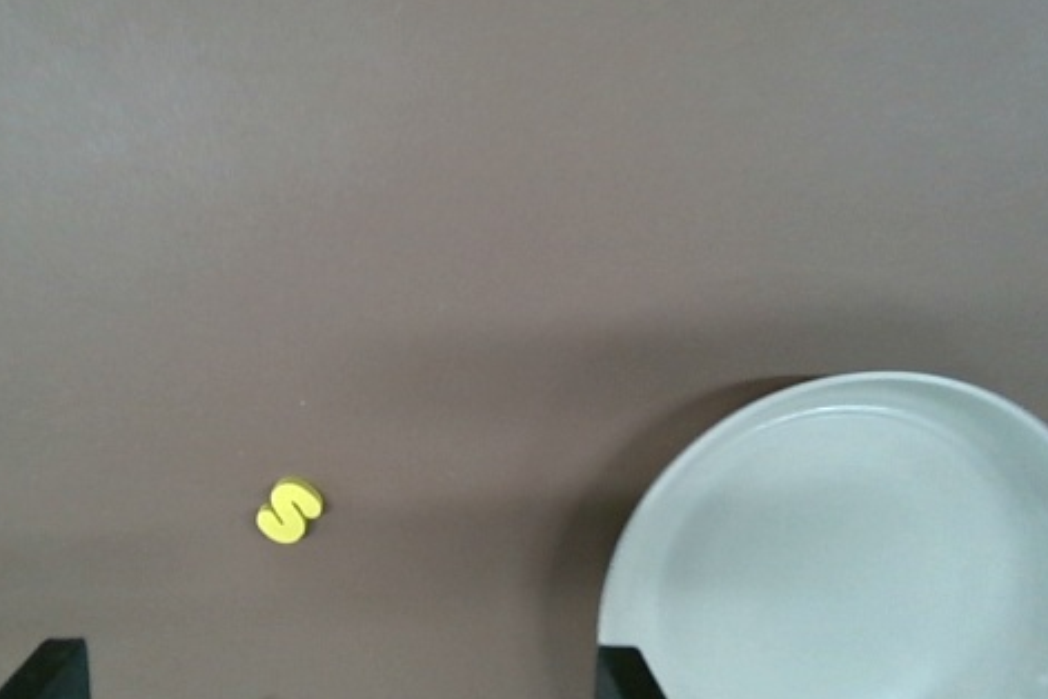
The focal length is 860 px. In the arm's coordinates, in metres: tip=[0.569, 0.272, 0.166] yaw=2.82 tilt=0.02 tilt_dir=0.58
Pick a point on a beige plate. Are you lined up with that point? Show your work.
Beige plate: pixel (1024, 484)
Spot straight below the gripper: (380, 442)
Offset right in the picture ≈ 0.246 m
Offset up in the picture ≈ -0.016 m
Picture right, in the arm's axes = (cos(yaw), sin(yaw)) = (cos(2.82), sin(2.82)) = (-0.949, 0.316)
Picture up, in the arm's axes = (-sin(yaw), cos(yaw)) = (-0.316, -0.949)
Move = offset right × picture right + offset up × picture up = 0.246 × (-0.949, 0.316) + (-0.016) × (-0.316, -0.949) = (-0.228, 0.093) m
New position = tip + move = (0.569, 0.272) + (-0.228, 0.093) = (0.341, 0.365) m
Length of the move = √((-0.228)² + 0.093²) = 0.246 m
Lined up (within 0.02 m)? 0.246 ≥ 0.02, so no
